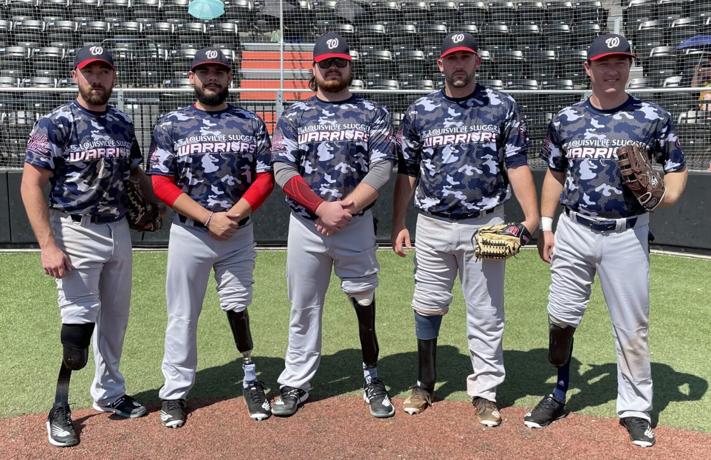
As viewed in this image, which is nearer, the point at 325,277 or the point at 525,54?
the point at 325,277

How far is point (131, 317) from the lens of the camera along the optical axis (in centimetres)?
572

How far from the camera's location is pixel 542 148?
150 inches

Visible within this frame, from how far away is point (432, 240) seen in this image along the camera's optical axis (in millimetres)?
3766

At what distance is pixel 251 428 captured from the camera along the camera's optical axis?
3615 mm

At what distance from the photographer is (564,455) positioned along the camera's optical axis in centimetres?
329

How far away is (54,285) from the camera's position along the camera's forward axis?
667 cm

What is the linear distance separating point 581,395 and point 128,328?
3.69 metres

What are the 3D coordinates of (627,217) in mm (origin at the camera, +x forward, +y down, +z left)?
(3455, -69, -1501)

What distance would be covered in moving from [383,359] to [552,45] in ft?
29.2

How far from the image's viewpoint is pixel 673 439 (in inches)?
135

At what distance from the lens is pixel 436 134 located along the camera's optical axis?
367 centimetres

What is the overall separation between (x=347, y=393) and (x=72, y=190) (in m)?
2.10

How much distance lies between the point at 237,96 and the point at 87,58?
6.33m

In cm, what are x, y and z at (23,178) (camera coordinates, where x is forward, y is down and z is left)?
(342, -28, 182)

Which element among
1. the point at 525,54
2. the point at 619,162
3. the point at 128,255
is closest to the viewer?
the point at 619,162

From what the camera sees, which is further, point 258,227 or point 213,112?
point 258,227

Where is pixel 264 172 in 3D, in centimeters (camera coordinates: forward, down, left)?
(375, -35, 55)

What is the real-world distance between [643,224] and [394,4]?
33.1ft

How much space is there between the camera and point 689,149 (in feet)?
27.3

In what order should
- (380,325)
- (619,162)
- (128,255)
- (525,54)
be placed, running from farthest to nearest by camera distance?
(525,54) > (380,325) > (128,255) > (619,162)

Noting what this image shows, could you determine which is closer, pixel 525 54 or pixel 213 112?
pixel 213 112

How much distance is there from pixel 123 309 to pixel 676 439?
329 centimetres
